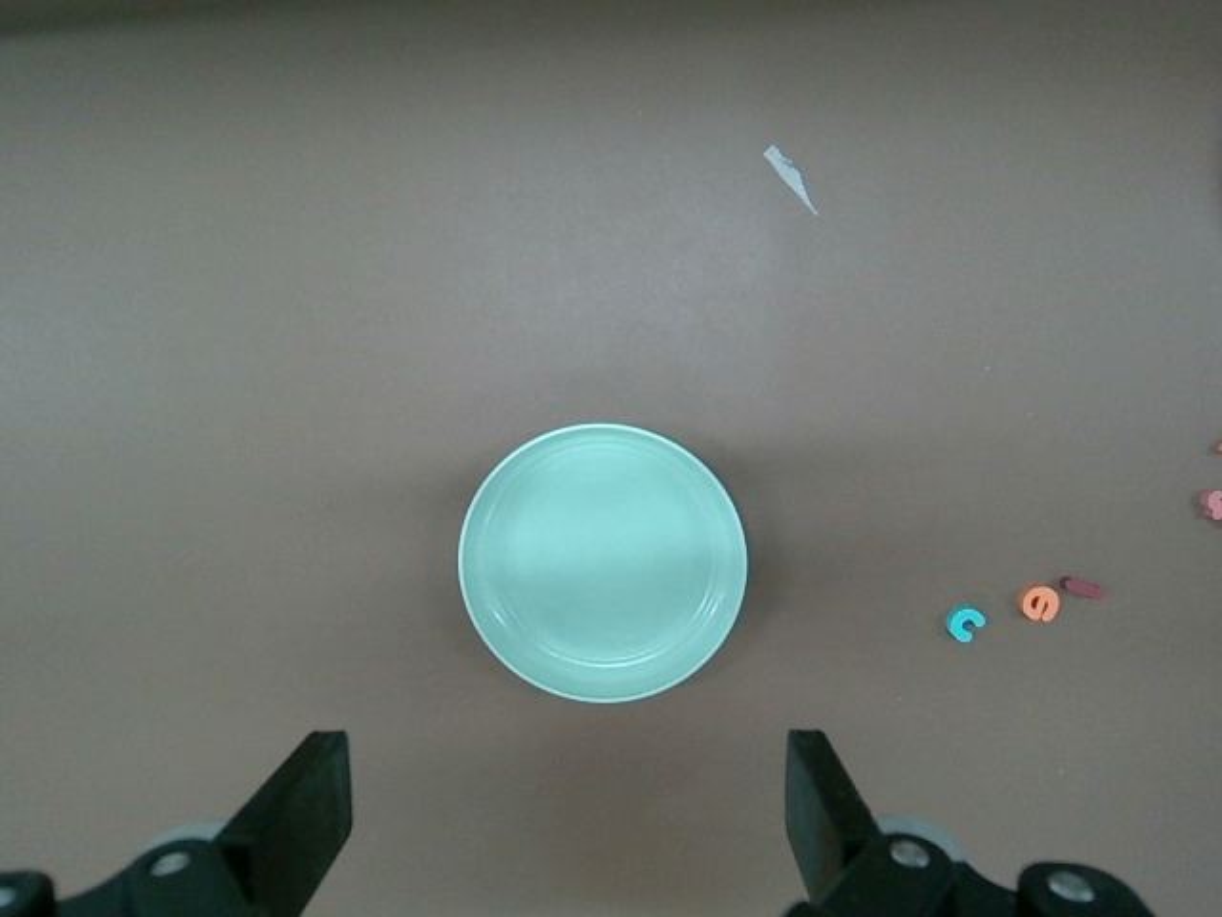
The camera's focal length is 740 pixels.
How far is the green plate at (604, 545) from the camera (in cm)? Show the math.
True size ~ 19.7 cm
Edges: (474, 499), (730, 627)
Apparent size = sqrt((730 - 474)**2 + (627 - 499)**2) = 286 px
Distance = focal length * true size / apparent size = 740 * 19.7 / 286 = 51.0 cm
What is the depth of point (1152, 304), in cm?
49.2
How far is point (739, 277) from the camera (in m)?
0.50
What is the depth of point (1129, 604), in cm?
52.3
